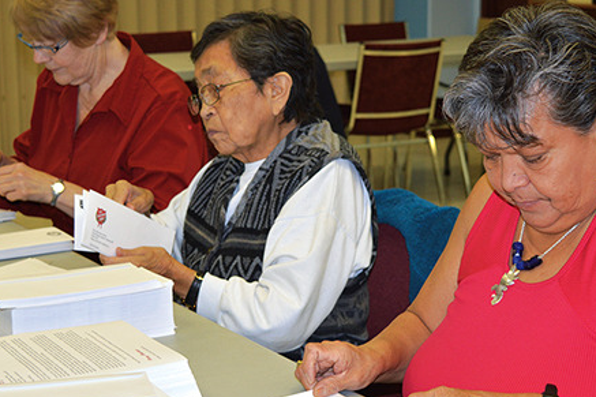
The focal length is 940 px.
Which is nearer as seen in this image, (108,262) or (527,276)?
(527,276)

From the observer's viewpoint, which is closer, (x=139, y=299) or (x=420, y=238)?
(x=139, y=299)

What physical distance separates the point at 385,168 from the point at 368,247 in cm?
485

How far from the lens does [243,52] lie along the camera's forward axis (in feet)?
7.16

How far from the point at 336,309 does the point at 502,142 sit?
2.42 ft

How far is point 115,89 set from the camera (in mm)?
2911

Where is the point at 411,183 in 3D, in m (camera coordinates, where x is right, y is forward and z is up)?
(0.84, 6.95, 0.11)

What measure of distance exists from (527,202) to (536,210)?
0.02 metres

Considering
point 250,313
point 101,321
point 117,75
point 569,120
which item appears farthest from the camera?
point 117,75

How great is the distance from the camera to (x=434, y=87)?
5.86 metres

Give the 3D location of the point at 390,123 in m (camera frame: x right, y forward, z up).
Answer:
(0.58, 5.87, 0.47)

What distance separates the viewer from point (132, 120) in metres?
2.87

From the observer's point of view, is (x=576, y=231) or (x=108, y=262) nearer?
(x=576, y=231)

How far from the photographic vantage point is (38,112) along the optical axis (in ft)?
10.7

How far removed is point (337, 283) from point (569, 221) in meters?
0.64

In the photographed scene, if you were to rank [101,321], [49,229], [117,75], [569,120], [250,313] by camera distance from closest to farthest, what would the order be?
[569,120] < [101,321] < [250,313] < [49,229] < [117,75]

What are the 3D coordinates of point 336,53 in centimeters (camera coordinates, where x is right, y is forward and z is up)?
(25, 614, 94)

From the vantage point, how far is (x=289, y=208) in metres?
2.05

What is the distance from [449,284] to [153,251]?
0.69m

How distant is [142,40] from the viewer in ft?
19.6

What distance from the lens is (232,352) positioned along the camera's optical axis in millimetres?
1600

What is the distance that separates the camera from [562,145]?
143cm

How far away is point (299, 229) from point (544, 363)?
72 cm
